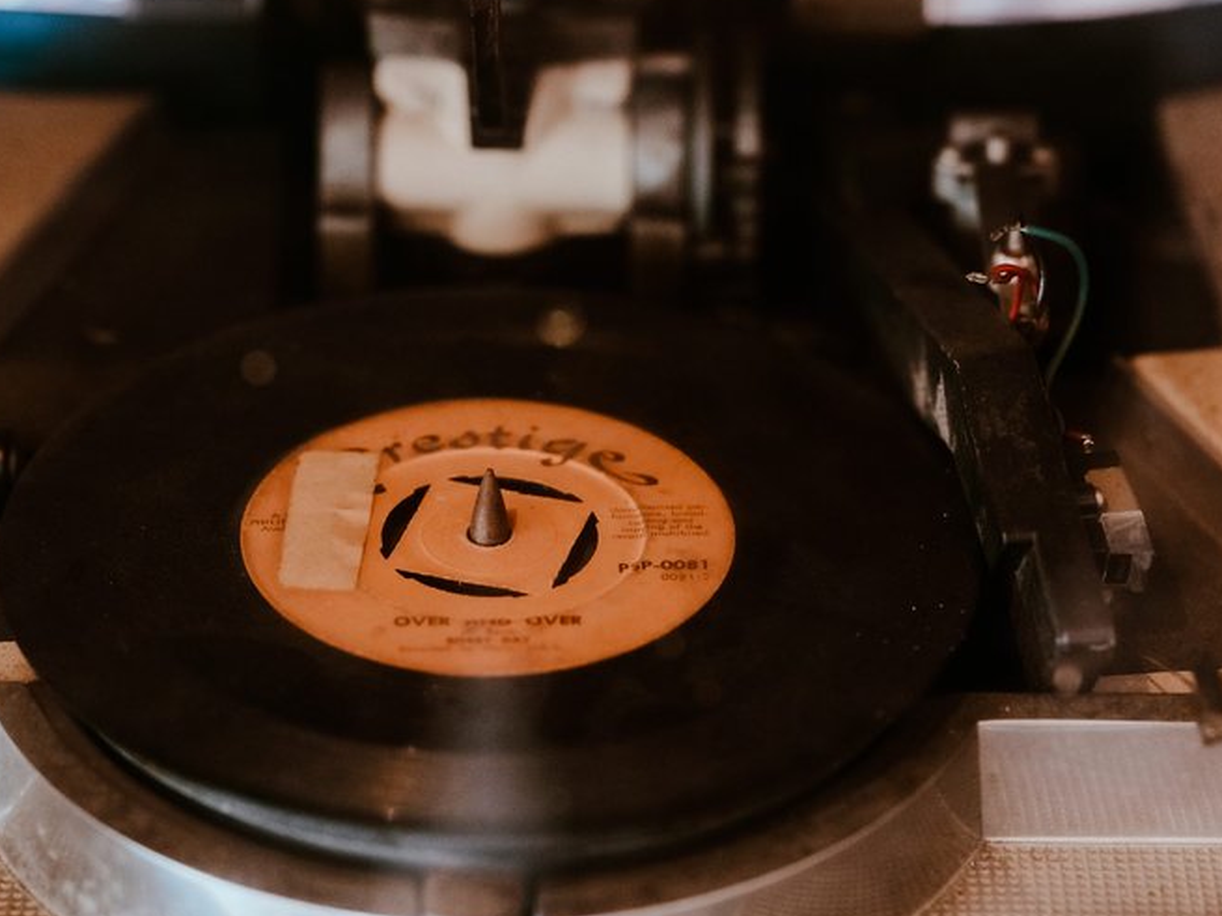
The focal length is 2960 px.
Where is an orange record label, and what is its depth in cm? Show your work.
Pixel: (458, 590)
Endpoints: (241, 538), (734, 538)
Span in the image = 734 − 241 = 493 px
Actual span ≈ 8.9 cm
Depth = focal length × actual span / span in the image = 2960 × 8.9 / 493 = 53.4 cm
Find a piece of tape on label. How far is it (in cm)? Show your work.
Pixel: (327, 519)
Endpoints: (312, 588), (344, 452)
Span in the image = √((344 − 312)² + (588 − 452)²) = 140 px
Actual span ≈ 2.6 cm
Depth = focal length × actual span / span in the image = 2960 × 2.6 / 140 = 55.0 cm
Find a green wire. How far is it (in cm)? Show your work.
Pixel: (1077, 299)
Endpoints: (1053, 385), (1058, 232)
Span in the image = √((1058 − 1053)² + (385 − 232)²) = 153 px
Actual span ≈ 3.1 cm
Depth = focal length × actual span / span in the image = 2960 × 3.1 / 153 = 60.0 cm
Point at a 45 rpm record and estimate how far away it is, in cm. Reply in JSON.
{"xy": [506, 592], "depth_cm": 52.7}
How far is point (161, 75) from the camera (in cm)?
74.8
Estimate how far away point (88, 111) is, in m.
0.733
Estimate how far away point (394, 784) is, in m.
0.482
